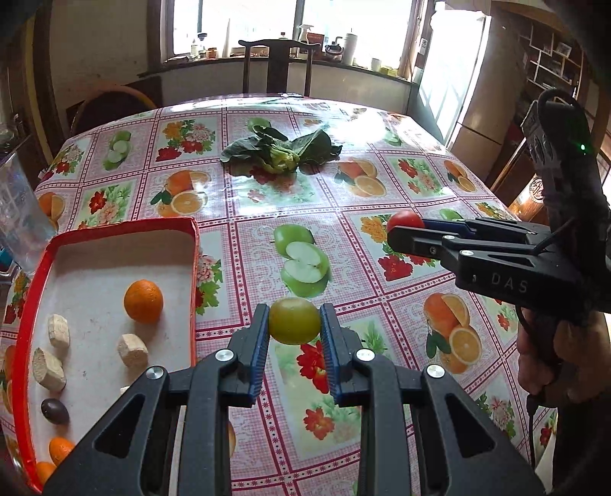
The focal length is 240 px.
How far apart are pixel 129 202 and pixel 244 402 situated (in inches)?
11.69

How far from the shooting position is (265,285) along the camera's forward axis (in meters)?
0.204

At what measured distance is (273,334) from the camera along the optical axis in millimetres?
110

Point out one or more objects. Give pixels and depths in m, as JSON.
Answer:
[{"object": "orange", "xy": [143, 301], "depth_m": 0.149}]

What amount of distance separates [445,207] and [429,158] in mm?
139

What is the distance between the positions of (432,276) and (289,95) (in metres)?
0.756

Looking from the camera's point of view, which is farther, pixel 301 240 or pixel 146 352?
pixel 301 240

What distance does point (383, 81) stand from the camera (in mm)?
1257

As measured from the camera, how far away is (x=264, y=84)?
114.3 centimetres

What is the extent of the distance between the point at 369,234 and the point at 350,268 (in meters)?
0.057

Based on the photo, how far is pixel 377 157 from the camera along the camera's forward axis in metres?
0.359

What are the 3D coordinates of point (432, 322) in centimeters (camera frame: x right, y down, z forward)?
(13.5, 7.0, 19.2)

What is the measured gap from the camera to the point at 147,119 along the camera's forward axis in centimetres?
31.1

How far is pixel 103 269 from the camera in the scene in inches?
7.27

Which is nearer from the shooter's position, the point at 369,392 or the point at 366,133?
the point at 369,392

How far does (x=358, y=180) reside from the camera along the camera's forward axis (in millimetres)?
324

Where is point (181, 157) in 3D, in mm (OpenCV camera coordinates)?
(-166, -137, 302)

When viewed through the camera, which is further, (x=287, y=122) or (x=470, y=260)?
(x=287, y=122)
